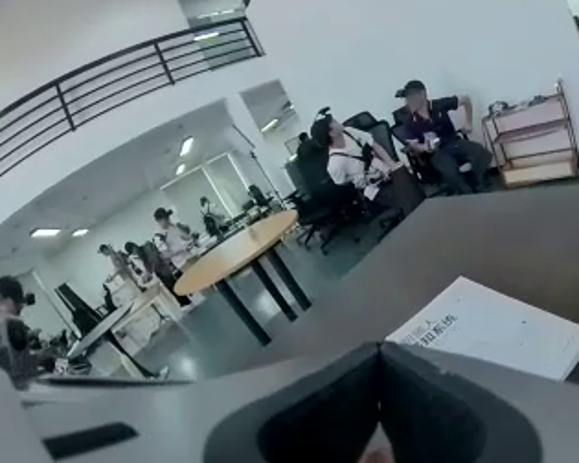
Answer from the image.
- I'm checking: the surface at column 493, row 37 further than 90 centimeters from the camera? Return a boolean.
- true
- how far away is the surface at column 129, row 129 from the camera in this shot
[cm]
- The surface at column 129, row 129 sits about 364.3 centimeters away.
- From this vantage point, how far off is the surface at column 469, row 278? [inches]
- Depth: 17.8 inches.
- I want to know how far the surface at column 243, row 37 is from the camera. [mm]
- That's 4287 millimeters.
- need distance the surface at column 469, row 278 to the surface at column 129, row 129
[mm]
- 4331 millimeters or so.
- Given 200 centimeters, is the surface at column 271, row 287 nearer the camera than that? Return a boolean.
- false
